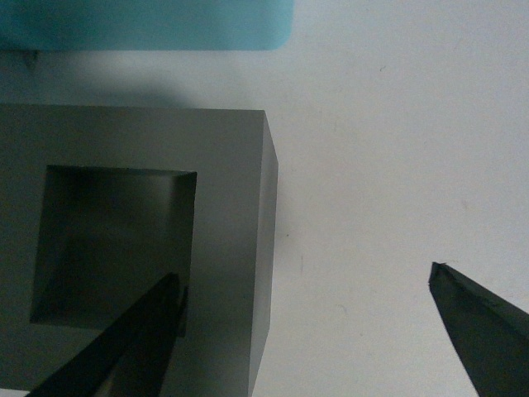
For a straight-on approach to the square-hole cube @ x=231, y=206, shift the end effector 1.8 centimetres to the left and 1.7 centimetres up.
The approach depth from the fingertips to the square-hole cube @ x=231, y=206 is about 1.3 centimetres.
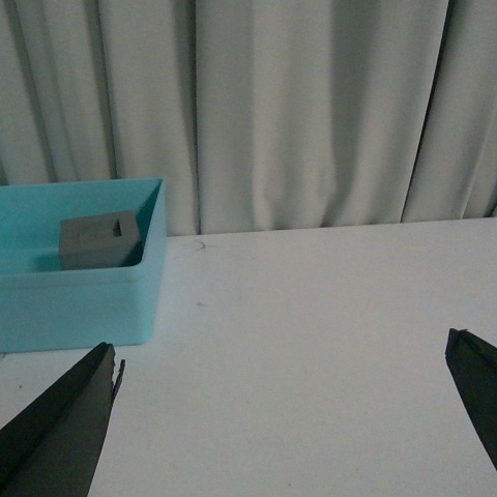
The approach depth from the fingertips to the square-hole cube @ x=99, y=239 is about 33.6 centimetres.
